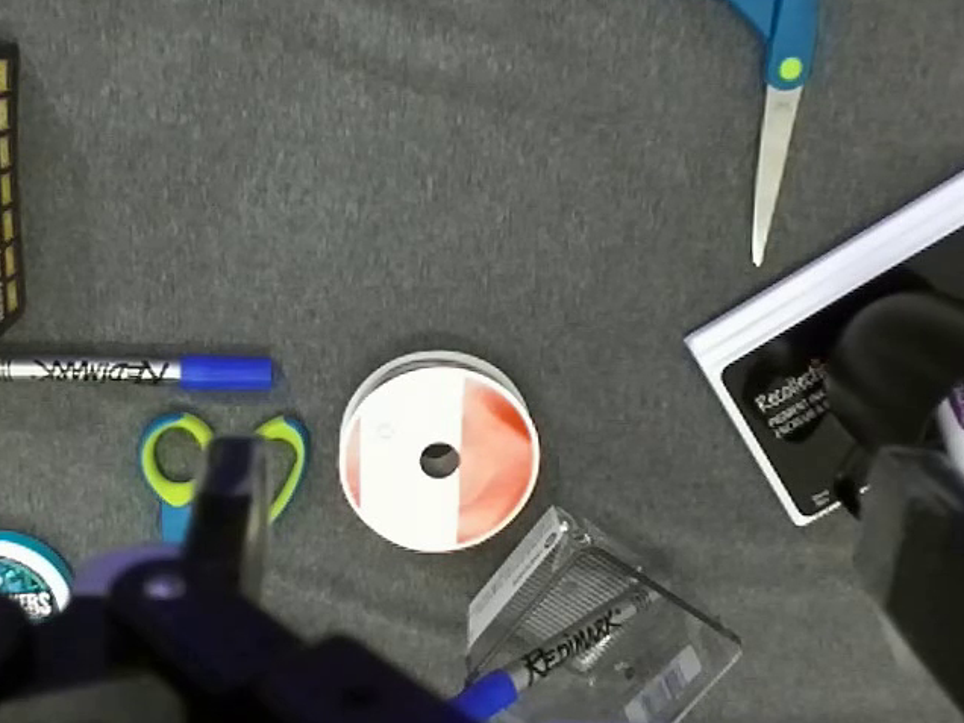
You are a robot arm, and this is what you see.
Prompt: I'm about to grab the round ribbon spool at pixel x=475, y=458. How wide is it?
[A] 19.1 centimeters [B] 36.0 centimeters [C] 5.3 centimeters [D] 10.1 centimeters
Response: D

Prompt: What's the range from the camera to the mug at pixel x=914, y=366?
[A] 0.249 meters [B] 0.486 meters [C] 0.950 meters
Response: B

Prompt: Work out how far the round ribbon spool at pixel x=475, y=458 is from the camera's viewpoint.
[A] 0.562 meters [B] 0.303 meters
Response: A

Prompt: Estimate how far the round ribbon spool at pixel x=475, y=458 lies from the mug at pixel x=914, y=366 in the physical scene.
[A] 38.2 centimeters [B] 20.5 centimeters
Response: B

